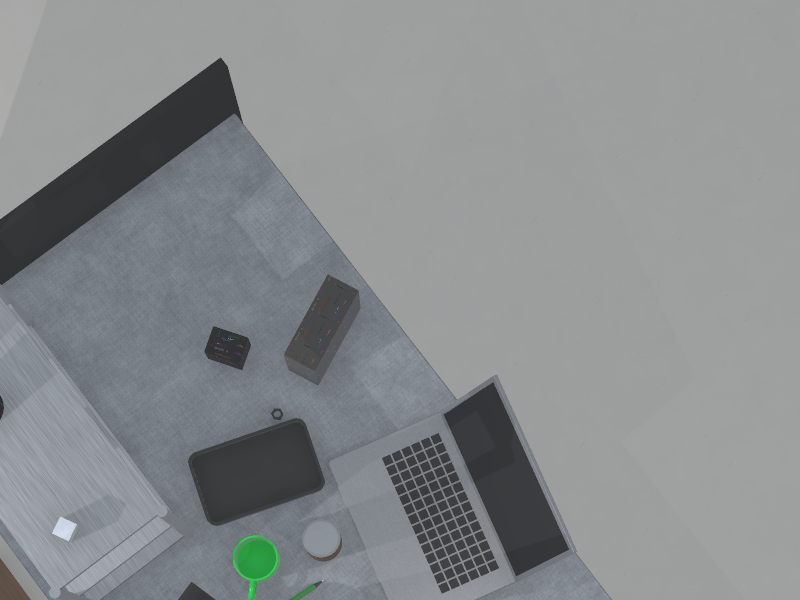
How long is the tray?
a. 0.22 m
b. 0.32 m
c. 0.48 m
a.
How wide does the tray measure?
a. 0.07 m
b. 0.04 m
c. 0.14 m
c.
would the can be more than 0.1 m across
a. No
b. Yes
a.
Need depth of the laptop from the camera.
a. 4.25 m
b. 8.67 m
a.
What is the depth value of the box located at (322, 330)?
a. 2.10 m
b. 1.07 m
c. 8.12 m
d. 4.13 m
d.
